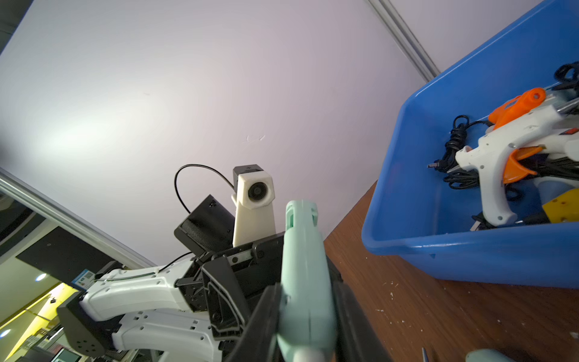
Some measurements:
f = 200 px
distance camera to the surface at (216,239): 0.265 m.
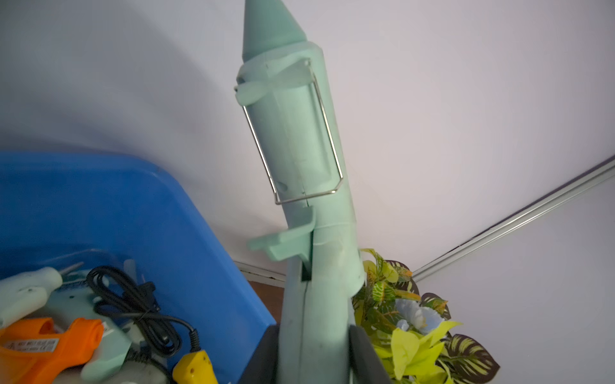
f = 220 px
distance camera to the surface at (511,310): 0.613 m.
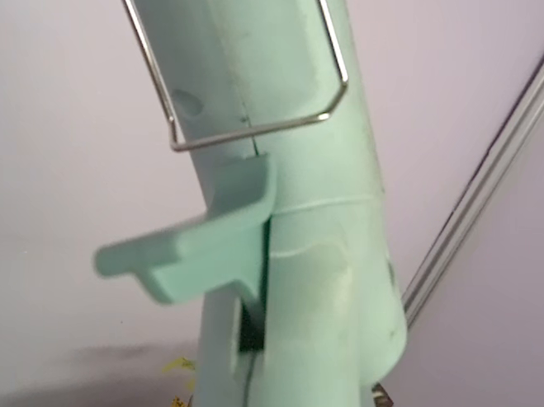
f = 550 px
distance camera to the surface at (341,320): 0.092 m.
